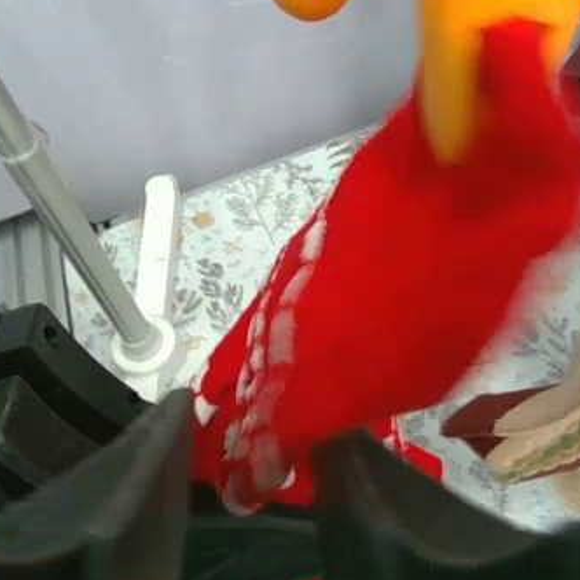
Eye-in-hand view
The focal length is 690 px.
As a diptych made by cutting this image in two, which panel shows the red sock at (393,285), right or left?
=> right
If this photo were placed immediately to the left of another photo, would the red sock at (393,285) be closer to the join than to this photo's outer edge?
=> yes
